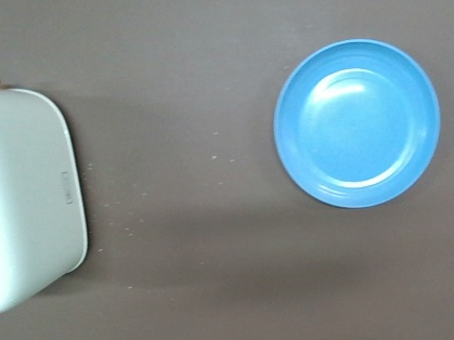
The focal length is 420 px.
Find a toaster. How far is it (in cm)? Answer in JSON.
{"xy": [13, 230], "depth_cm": 39.7}
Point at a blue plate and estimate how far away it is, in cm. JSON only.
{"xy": [355, 125], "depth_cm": 52.1}
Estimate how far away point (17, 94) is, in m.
0.456
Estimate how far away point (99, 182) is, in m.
0.537
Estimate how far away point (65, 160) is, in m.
0.496
